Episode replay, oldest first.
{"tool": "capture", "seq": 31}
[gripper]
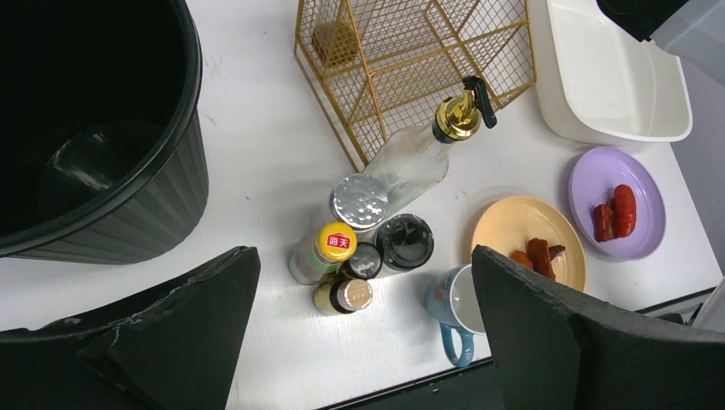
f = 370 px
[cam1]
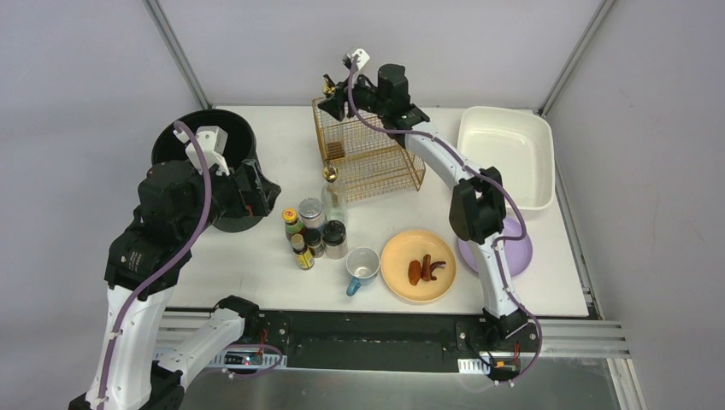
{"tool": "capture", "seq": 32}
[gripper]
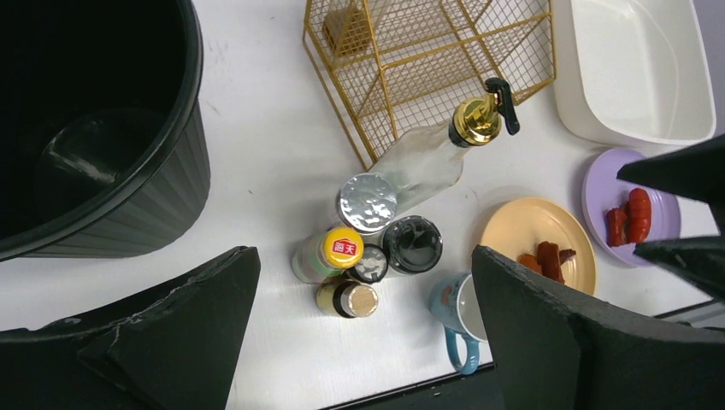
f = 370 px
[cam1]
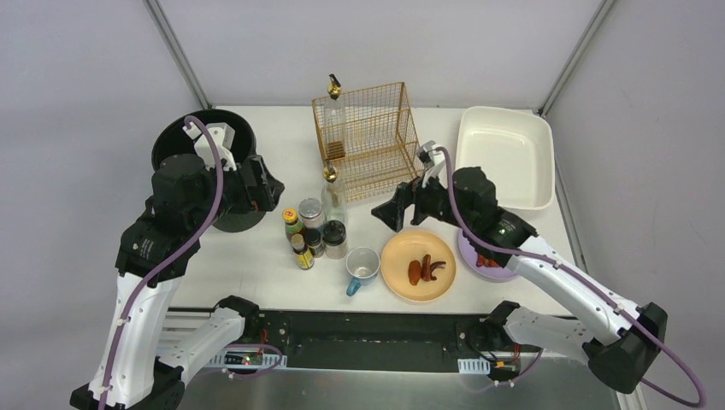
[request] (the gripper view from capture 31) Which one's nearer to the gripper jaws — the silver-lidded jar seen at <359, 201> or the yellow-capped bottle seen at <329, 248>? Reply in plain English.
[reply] It's the yellow-capped bottle that's closer.
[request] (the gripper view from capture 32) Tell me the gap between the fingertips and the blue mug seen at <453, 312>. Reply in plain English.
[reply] The gap is 291 millimetres.
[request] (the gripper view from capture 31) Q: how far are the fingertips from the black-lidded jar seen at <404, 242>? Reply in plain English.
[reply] Approximately 261 millimetres.
